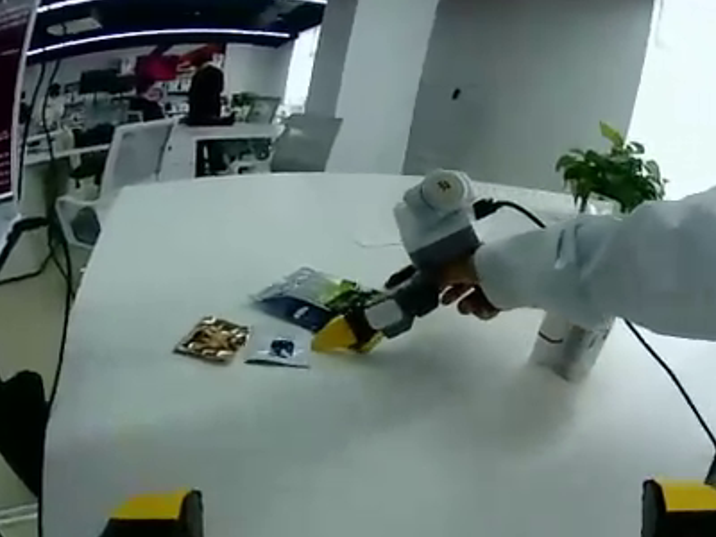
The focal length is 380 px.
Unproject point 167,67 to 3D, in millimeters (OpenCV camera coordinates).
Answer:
(-2251, -2318, 3483)

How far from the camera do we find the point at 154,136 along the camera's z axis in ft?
4.97

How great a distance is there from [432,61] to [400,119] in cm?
113.3

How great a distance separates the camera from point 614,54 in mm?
1964

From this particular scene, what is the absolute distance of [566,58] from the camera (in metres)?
2.31

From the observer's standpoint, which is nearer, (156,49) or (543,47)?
(543,47)

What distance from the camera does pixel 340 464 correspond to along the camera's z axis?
0.778ft

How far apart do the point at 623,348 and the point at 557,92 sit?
2.77 meters

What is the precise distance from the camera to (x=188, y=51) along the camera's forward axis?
4054mm

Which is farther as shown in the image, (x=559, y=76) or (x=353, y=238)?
(x=559, y=76)

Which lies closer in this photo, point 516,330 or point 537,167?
point 516,330

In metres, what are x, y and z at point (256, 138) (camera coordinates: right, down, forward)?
(-0.718, -0.899, 2.461)

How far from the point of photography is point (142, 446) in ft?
0.74

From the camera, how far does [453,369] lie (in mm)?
346

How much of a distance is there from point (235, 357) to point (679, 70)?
2.92 meters

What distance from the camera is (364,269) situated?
530mm

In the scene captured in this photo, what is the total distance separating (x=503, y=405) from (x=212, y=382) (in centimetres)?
25.8

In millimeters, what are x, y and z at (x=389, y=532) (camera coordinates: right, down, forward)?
(13, 159, 190)

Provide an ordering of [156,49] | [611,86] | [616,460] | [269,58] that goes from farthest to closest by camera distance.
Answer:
[269,58] → [156,49] → [611,86] → [616,460]

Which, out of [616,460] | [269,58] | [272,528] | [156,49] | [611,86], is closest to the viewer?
[272,528]

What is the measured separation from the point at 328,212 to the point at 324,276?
302mm

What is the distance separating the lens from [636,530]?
170 mm

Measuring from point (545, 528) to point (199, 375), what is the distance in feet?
0.99
